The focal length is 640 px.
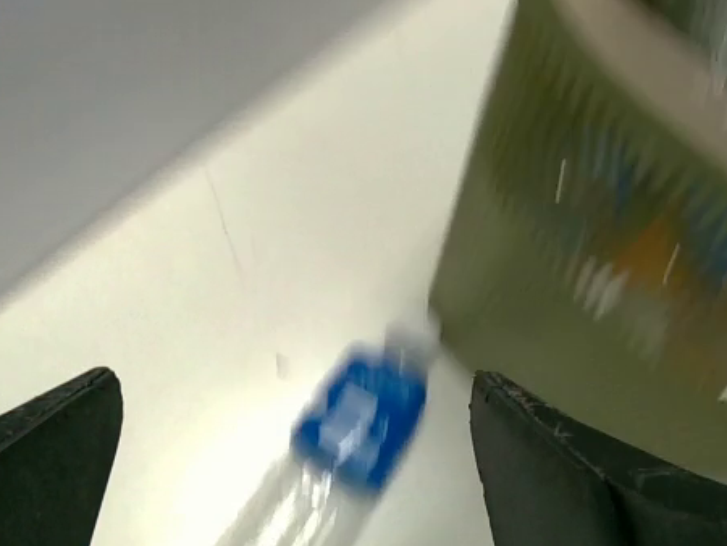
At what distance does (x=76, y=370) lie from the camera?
0.410 m

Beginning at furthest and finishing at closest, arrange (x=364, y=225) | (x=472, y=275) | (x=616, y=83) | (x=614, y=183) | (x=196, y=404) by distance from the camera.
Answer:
(x=364, y=225)
(x=196, y=404)
(x=472, y=275)
(x=614, y=183)
(x=616, y=83)

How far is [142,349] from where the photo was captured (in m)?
0.420

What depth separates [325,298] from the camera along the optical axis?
44.8 centimetres

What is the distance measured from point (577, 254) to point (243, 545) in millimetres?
264

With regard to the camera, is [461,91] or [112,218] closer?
[112,218]

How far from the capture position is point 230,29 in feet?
1.378

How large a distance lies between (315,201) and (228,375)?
5.79 inches

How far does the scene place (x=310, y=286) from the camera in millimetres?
451

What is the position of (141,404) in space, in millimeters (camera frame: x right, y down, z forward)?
(-147, 87, 406)

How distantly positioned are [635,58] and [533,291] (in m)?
0.140

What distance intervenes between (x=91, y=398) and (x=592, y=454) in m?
0.095

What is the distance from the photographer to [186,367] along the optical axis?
1.373 feet

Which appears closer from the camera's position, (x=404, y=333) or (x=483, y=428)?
(x=483, y=428)

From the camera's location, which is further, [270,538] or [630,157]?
[270,538]

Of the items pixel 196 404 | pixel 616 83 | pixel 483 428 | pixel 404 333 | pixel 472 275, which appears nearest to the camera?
pixel 483 428

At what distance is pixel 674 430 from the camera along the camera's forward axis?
11.49 inches

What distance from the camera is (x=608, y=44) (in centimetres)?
17.0

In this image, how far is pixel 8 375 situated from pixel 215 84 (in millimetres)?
245

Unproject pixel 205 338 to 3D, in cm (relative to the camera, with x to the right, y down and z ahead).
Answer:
(-10.8, 4.5, 42.8)

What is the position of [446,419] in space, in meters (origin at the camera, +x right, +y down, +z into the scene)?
(0.055, 0.097, 0.421)

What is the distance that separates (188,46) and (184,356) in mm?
201

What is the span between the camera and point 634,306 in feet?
0.801
